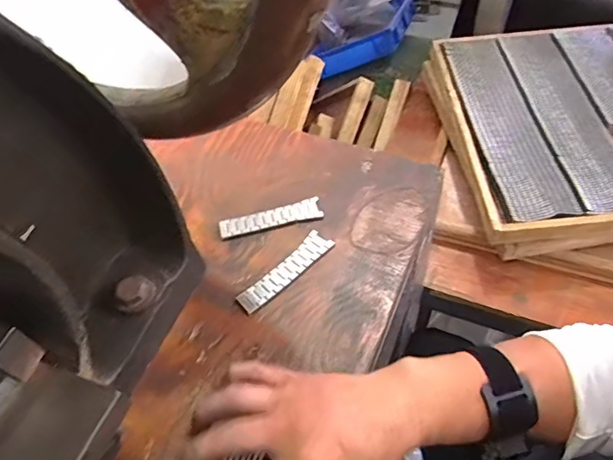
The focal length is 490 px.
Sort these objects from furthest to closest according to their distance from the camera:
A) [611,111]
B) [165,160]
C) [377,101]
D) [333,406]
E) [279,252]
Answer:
[377,101], [611,111], [165,160], [279,252], [333,406]

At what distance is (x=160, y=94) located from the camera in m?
0.332

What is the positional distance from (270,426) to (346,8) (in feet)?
4.422

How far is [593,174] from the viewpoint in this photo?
61.9 centimetres

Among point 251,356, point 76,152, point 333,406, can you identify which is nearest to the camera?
point 333,406

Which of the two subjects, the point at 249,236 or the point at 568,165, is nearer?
the point at 249,236

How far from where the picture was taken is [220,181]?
1.569 feet

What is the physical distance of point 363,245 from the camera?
1.372 ft

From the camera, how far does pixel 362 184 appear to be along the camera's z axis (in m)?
0.461

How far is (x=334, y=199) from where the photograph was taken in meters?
0.452

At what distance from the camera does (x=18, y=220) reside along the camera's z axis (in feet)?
0.974

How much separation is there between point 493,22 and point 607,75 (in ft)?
0.933

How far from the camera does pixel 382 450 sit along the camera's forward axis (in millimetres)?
279

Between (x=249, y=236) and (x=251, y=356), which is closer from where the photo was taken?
(x=251, y=356)

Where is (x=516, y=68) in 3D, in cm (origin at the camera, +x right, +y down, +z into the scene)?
(32.7, -25.1, 75.6)

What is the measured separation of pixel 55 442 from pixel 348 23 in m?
1.379

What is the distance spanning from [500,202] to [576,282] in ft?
0.500

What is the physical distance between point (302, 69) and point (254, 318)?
1.679ft

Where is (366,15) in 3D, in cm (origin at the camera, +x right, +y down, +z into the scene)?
(17.1, -59.9, 139.8)

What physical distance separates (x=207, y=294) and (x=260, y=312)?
1.87 inches

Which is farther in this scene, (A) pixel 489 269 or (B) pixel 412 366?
(A) pixel 489 269

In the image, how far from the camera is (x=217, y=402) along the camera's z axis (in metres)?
0.295

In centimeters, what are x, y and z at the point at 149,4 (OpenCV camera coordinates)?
(-8.3, -11.9, 27.1)
